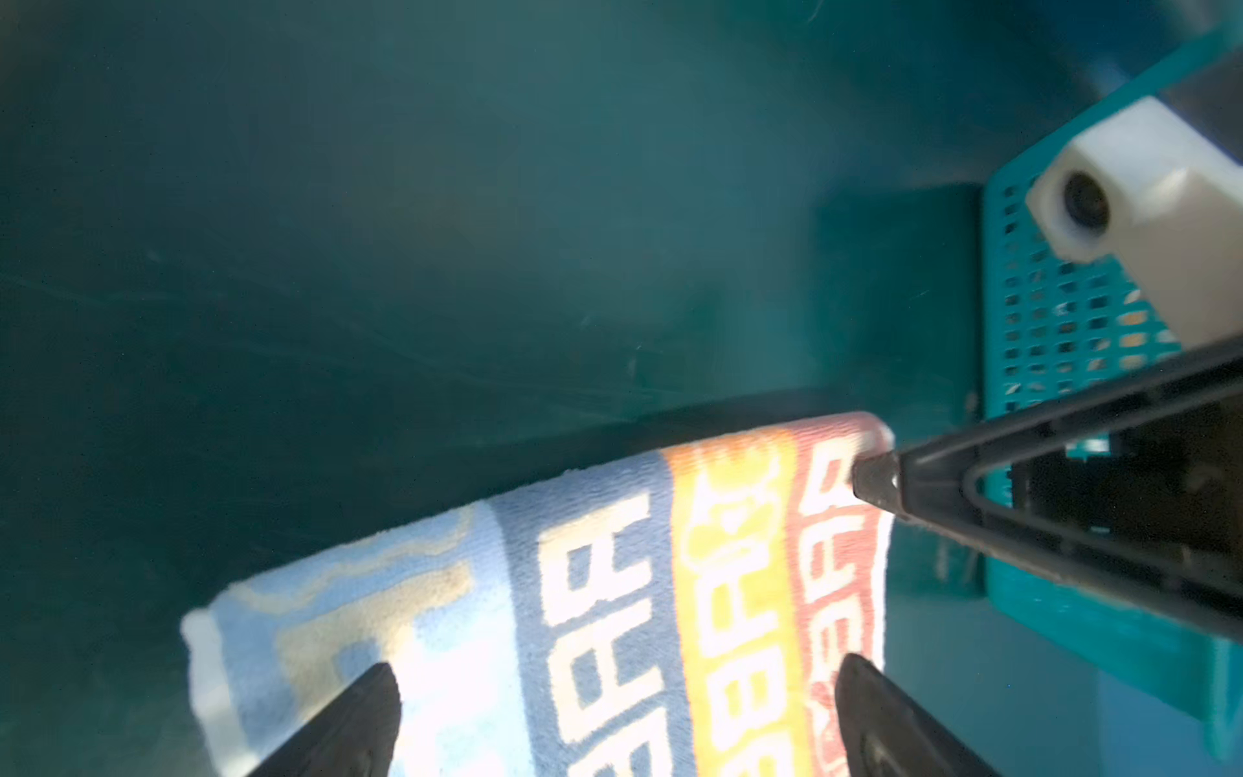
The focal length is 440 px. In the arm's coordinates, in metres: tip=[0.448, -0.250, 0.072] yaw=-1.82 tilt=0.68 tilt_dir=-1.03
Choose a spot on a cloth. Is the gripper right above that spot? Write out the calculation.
Cloth: pixel (623, 619)
Spot straight below the gripper: (539, 581)
Gap right in the image: about 0.031 m
Gap up in the image: about -0.019 m
Image right, in the arm's axes = (cos(yaw), sin(yaw)) = (cos(-1.82), sin(-1.82)) = (-0.247, -0.969)
Image up, in the arm's axes = (-sin(yaw), cos(yaw)) = (0.969, -0.247)
Move = gap right * image right + gap up * image up = 0.031 * (-0.247, -0.969) + (-0.019) * (0.969, -0.247) = (-0.026, -0.025) m
Target = tip + move = (0.448, -0.250) + (-0.026, -0.025) = (0.422, -0.275) m
Length of the move = sqrt((-0.026)^2 + (-0.025)^2) = 0.036 m
Lined up (within 0.02 m)? 0.036 >= 0.02, so no
